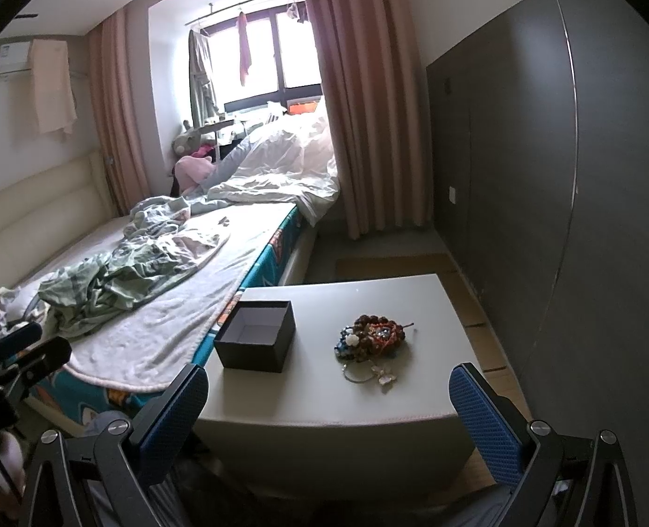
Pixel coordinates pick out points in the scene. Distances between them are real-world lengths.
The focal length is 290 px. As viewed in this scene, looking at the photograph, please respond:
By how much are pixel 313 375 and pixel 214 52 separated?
10.504 ft

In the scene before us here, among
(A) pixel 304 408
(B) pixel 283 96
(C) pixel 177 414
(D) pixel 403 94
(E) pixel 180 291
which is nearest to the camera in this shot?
(C) pixel 177 414

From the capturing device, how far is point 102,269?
2.219ft

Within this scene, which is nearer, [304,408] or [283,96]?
[304,408]

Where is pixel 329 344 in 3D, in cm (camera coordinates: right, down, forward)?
(0.8, 13.4, 46.3)

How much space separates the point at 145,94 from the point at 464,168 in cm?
242.6

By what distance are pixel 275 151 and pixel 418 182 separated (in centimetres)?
97.9

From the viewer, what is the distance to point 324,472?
37.9 cm

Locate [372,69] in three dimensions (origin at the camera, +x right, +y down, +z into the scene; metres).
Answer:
(0.296, -1.228, 1.491)

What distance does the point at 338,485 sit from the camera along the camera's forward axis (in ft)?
1.341

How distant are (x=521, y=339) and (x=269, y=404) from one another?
2.771 ft

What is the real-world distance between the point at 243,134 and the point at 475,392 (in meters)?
2.845

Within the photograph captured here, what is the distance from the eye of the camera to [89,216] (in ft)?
6.181

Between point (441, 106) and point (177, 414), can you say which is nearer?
point (177, 414)

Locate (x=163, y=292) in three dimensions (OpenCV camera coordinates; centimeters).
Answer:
(-43.6, 7.3, 69.2)

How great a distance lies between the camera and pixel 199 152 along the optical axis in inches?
84.97

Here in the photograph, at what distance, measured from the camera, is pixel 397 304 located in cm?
53.6

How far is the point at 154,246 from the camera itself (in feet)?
2.735

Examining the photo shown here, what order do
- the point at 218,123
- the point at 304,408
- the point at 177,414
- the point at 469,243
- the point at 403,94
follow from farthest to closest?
the point at 218,123
the point at 403,94
the point at 469,243
the point at 304,408
the point at 177,414

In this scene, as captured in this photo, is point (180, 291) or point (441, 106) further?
point (441, 106)

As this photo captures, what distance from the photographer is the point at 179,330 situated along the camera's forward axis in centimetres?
52.1

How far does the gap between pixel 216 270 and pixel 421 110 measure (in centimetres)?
165.6

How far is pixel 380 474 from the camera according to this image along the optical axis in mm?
378
